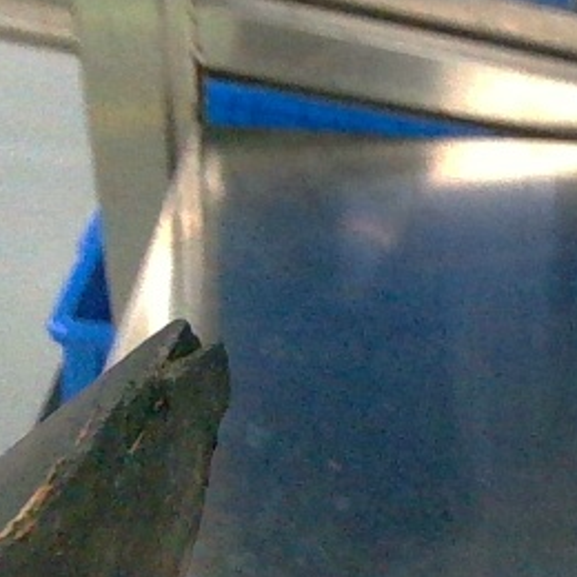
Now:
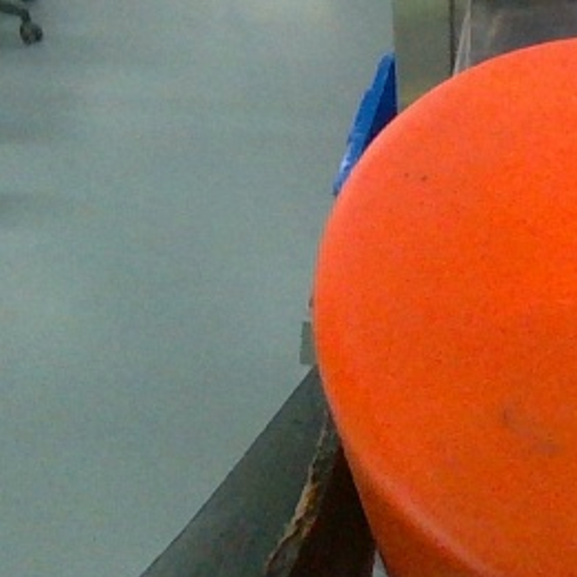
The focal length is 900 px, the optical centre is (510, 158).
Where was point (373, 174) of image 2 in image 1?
moved
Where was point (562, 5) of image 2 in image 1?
[308, 164]
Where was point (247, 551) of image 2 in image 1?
on the gripper
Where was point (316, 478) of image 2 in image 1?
on the gripper
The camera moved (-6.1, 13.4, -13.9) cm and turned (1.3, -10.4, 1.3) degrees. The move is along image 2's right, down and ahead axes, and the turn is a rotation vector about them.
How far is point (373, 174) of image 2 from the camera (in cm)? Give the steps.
In image 1: it moved, so can't triangulate
Depth ≈ 6.8 cm
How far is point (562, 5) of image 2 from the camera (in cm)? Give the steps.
In image 1: (308, 164)
Lens distortion: small
With the camera's turn undone = (308, 164) rotated by (-1.3, 10.4, -1.3) degrees = (475, 187)
Parallax in y = 187 - 5 = 182 px
Pixels from centre = 187 - 158 = 29 px
Depth = (focal length × move down - pixels from centre × move ahead) / parallax = (900 × 13.4 - 29 × (-13.9)) / 182 = (12060 - (-403.1)) / 182 = 12463.1 / 182 = 68.5 cm
